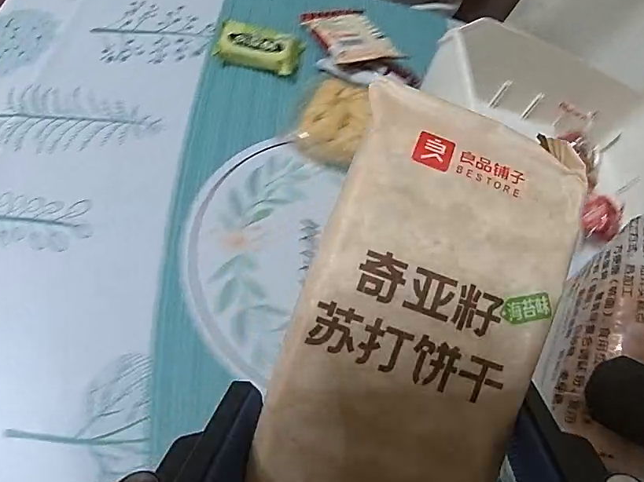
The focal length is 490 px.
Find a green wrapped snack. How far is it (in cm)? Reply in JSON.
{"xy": [259, 45], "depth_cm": 35.8}
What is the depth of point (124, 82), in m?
0.321
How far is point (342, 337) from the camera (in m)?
0.105
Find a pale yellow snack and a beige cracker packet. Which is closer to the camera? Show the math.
Pale yellow snack: at (332, 118), depth ≈ 34.0 cm
Beige cracker packet: at (426, 319), depth ≈ 10.6 cm
Comparison: 10.6 < 34.0
Closer: beige cracker packet
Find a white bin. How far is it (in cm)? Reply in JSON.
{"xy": [544, 83], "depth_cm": 41.9}
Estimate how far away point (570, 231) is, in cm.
11.1
